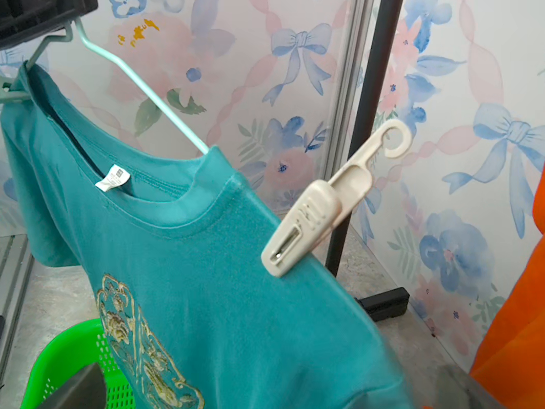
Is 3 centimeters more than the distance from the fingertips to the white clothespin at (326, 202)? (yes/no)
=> No.
